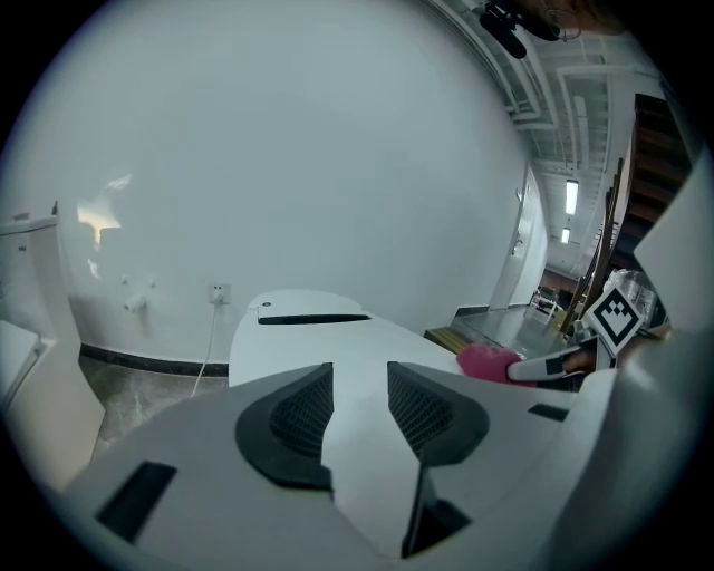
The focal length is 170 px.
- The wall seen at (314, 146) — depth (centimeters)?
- Around 48.9 centimeters.
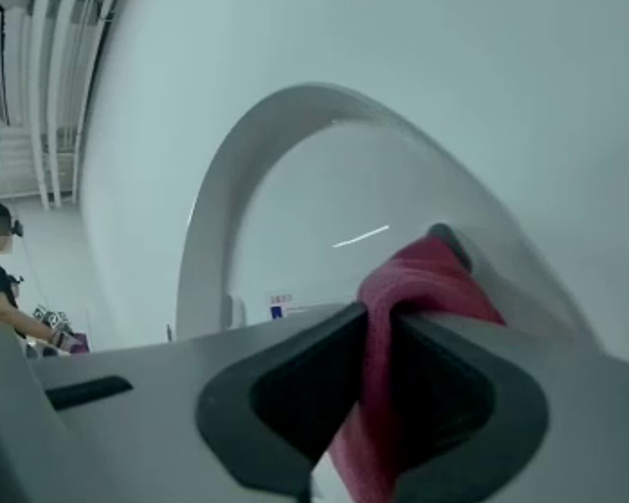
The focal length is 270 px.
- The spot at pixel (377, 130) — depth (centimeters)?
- Around 19.0 centimeters.
